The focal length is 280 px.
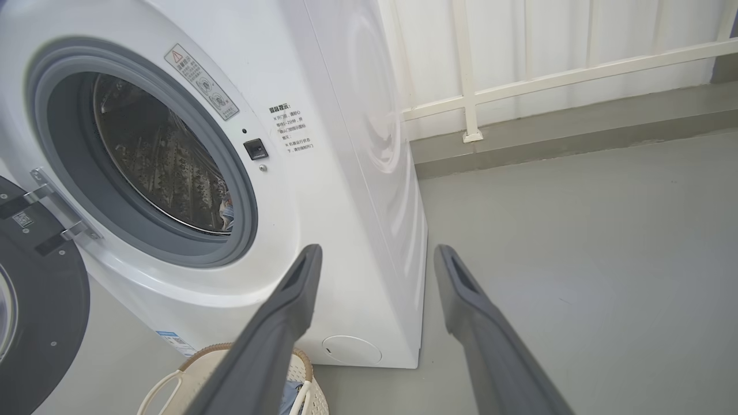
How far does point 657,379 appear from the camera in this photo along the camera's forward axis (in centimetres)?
37.2

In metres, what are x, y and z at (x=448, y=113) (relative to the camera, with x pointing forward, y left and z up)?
(1.003, -0.282, 0.323)

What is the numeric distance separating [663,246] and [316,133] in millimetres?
698

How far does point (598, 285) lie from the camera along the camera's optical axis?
0.514 metres

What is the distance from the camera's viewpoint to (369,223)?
0.329m

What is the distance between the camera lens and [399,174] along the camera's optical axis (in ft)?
1.674

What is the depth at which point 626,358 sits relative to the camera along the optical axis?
1.331 ft

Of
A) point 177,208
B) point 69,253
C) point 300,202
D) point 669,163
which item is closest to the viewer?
point 300,202

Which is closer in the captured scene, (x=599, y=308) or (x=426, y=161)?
(x=599, y=308)

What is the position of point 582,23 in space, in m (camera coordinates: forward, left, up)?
(0.790, -0.615, 0.521)

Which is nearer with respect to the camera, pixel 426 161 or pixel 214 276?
pixel 214 276

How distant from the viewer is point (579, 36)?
0.808 meters

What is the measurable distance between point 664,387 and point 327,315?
1.567 feet

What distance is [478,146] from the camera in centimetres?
95.1

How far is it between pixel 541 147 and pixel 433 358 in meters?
0.721

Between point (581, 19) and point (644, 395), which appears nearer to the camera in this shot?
point (644, 395)

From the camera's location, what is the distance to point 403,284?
1.456ft

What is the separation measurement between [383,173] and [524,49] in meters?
0.767

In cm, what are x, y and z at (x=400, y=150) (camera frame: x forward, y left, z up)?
(54.7, -6.3, 10.5)

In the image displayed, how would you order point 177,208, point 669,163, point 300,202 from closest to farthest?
point 300,202 → point 177,208 → point 669,163

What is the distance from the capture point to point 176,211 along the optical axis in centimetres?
51.5

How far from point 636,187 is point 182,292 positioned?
101.7cm

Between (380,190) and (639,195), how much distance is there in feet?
2.249
